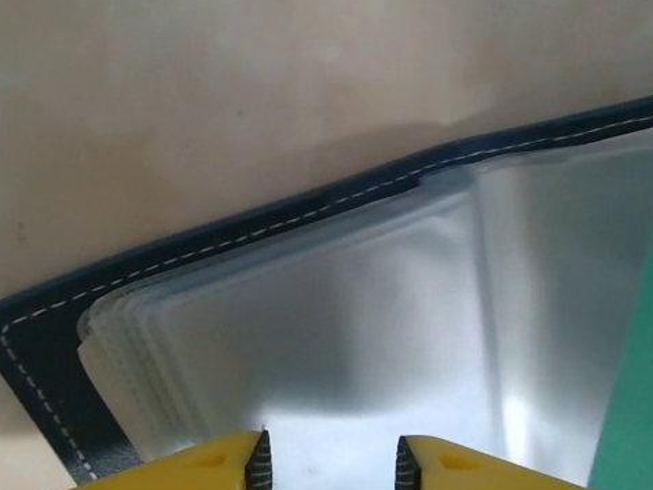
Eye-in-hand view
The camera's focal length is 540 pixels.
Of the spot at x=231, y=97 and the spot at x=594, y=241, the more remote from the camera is the spot at x=594, y=241.
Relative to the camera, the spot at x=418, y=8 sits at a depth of 89 mm.
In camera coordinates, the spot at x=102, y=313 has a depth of 91 mm.
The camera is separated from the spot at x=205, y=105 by 84 mm.
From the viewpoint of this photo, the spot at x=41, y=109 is 77 mm away.
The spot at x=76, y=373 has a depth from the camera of 94 mm.
